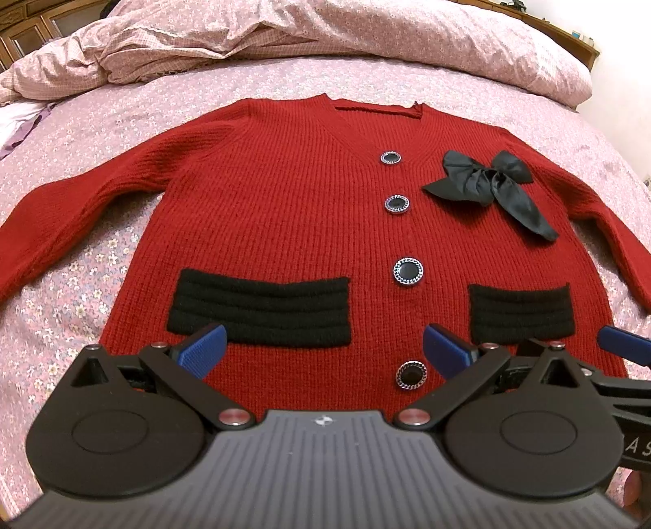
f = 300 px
The crumpled quilt seen at (x=284, y=36) is more remote from the camera than the bottom button seen at (x=411, y=375) by 34.0 centimeters.
From the camera's viewpoint, the farther of the point at (x=237, y=149) and the bed seen at (x=101, y=121) is the bed seen at (x=101, y=121).
The extra depth of the point at (x=488, y=156) over the point at (x=275, y=337) is 14.2 centimeters.
Checking the point at (x=413, y=381) against the point at (x=246, y=87), the farther from the camera turns out to be the point at (x=246, y=87).
The point at (x=170, y=167) sits 27.1 centimeters from the camera.
The bottom button seen at (x=411, y=375) lies at a distance from the crumpled quilt seen at (x=284, y=36) of about 65.5 centimeters.
In camera coordinates, the point at (x=107, y=294) has a depth of 19.2 centimeters.
